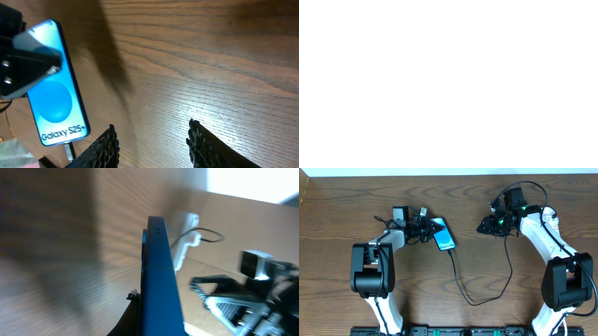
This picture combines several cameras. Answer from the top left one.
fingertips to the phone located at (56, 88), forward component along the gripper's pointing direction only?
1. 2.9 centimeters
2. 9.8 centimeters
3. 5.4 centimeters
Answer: 2.
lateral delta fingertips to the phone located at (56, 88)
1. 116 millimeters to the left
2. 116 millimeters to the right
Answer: 1.
